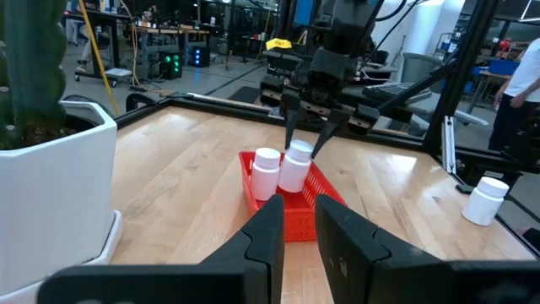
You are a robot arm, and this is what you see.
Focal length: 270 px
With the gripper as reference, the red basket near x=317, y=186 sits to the right.
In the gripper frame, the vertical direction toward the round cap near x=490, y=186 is down.
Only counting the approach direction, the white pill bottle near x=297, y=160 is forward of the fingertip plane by 25.5 cm.
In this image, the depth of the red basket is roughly 38.0 cm.
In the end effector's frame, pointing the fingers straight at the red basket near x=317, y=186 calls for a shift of 5.2 cm to the right and 11.6 cm down.
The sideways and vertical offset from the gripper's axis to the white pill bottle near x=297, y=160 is 2.3 cm to the right and 8.0 cm down.
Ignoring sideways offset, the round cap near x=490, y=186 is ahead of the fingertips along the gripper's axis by 28.0 cm.
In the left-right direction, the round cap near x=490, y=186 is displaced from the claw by 32.6 cm to the right.
